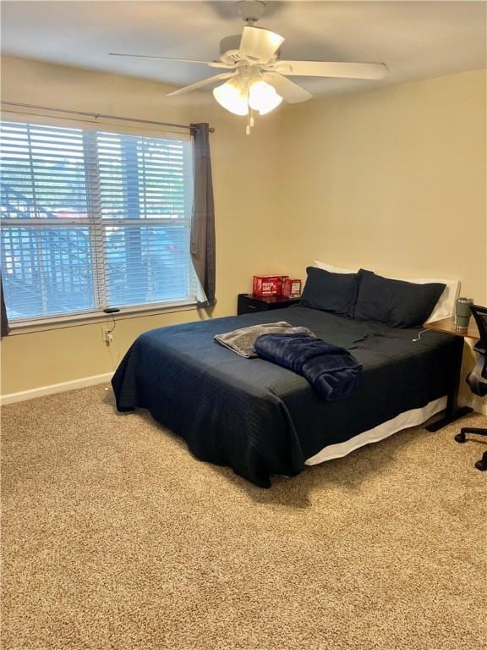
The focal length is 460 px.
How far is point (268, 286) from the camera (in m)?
4.617
